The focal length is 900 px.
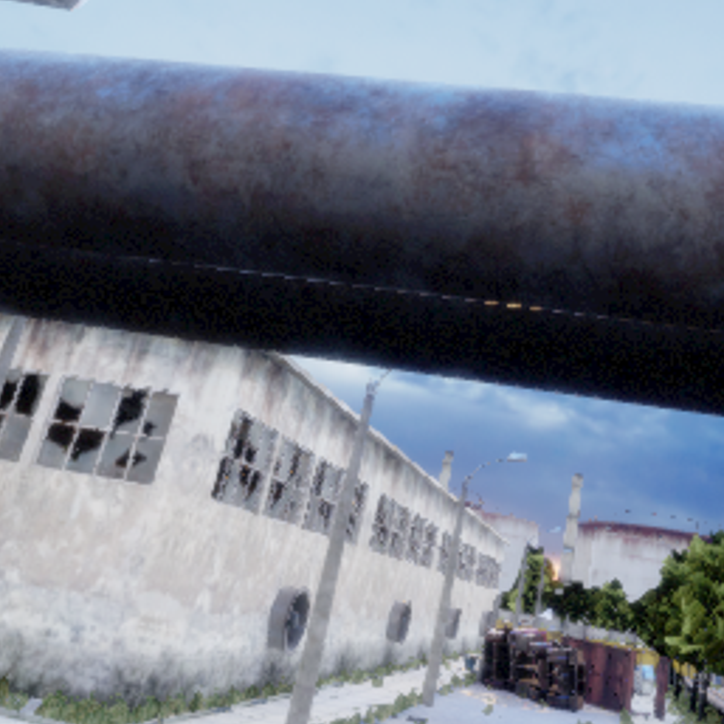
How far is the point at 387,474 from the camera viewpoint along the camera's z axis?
44770 mm

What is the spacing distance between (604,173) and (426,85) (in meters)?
0.56

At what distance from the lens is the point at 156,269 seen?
3.42m

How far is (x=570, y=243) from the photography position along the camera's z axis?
82.5 inches

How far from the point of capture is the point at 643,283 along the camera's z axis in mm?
2095

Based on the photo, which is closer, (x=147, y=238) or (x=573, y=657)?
(x=147, y=238)

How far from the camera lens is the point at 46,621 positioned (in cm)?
2588

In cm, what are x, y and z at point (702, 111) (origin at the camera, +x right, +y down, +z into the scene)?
(85, -62, 208)

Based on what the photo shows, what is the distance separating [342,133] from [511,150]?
0.43 m

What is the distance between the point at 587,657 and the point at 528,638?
563 centimetres

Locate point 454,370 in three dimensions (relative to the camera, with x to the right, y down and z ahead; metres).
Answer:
(0.35, 0.01, 3.25)

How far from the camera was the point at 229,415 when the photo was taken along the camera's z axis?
26905mm

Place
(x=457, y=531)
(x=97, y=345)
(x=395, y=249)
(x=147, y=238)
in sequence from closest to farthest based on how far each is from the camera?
(x=395, y=249) < (x=147, y=238) < (x=97, y=345) < (x=457, y=531)

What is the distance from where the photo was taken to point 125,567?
25712mm

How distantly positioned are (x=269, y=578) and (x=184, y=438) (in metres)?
7.86

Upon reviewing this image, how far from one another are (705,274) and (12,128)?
6.08ft

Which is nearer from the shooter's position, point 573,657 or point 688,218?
point 688,218

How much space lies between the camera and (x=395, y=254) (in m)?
2.28

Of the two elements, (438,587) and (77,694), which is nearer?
(77,694)

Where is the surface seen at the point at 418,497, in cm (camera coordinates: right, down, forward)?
(345, 717, 5201)

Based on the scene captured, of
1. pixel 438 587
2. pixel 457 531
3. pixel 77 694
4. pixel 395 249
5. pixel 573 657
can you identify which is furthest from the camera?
pixel 438 587

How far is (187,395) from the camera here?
87.2 feet

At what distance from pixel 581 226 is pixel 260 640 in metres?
31.7
